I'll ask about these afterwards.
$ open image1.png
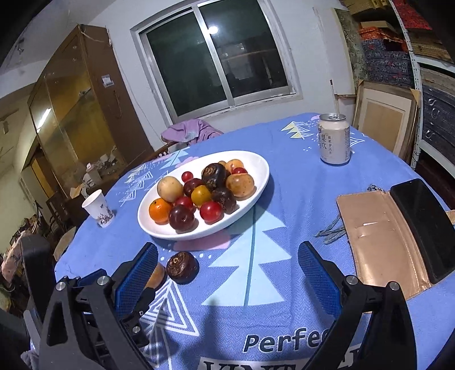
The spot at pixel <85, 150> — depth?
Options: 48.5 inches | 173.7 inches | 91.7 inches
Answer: 48.5 inches
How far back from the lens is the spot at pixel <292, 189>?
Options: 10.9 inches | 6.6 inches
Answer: 10.9 inches
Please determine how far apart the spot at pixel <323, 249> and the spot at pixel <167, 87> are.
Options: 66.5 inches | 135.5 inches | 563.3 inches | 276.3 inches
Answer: 66.5 inches
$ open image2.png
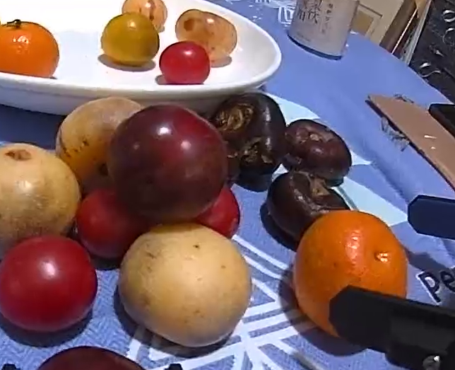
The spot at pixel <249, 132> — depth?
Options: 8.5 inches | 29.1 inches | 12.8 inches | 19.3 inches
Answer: 8.5 inches
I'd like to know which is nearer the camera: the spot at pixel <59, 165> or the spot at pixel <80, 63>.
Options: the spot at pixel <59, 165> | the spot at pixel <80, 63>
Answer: the spot at pixel <59, 165>
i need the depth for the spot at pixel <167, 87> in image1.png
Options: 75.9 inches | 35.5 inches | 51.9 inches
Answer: 51.9 inches
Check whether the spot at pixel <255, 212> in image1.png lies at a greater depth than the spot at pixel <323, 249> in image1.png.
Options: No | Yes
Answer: Yes
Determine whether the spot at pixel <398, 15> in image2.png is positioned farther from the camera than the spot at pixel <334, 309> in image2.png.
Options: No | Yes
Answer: Yes
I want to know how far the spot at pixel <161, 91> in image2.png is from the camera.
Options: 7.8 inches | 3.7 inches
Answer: 7.8 inches
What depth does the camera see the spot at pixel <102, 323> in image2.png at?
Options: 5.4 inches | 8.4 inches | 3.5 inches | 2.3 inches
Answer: 5.4 inches
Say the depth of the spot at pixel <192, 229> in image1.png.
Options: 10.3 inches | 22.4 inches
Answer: 10.3 inches
